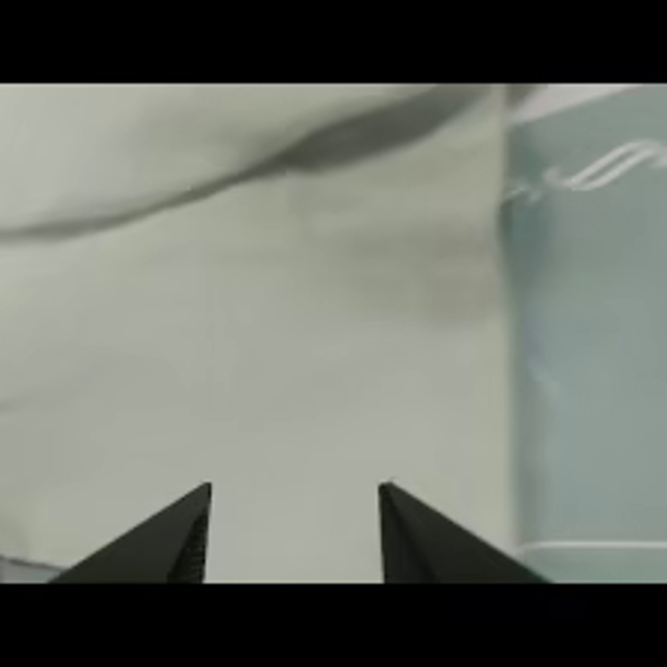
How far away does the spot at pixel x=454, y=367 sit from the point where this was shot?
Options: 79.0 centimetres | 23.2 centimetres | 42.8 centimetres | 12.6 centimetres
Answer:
23.2 centimetres
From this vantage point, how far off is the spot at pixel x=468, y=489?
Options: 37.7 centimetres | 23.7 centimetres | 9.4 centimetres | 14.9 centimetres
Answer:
23.7 centimetres
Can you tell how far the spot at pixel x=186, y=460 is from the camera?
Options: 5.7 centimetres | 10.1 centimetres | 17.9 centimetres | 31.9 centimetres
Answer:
31.9 centimetres
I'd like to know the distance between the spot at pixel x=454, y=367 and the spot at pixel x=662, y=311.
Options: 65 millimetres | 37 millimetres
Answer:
65 millimetres
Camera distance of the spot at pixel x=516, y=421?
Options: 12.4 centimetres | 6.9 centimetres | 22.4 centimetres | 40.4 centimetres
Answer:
22.4 centimetres
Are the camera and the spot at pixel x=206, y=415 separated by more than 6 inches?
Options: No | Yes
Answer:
Yes
